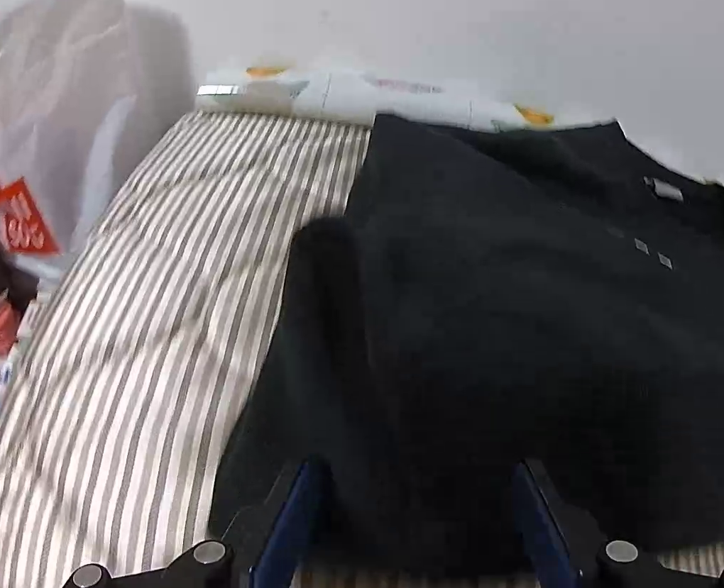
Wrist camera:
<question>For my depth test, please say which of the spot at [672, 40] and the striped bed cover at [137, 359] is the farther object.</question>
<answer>The spot at [672, 40]</answer>
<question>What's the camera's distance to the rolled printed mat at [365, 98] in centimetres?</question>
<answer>Around 34.4 centimeters</answer>
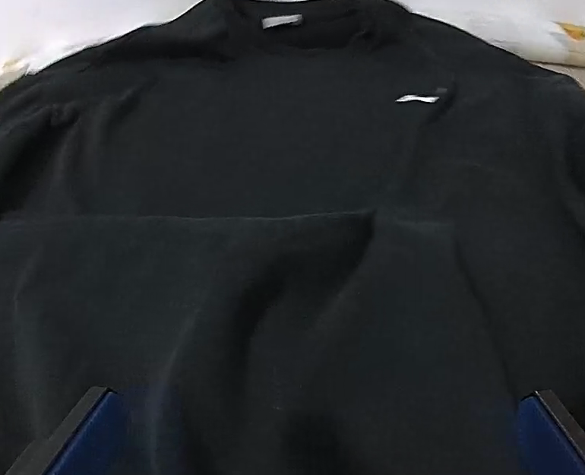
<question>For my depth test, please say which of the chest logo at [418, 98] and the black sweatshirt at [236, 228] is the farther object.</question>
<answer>The chest logo</answer>
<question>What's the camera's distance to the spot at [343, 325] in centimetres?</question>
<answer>Around 22.1 centimeters</answer>
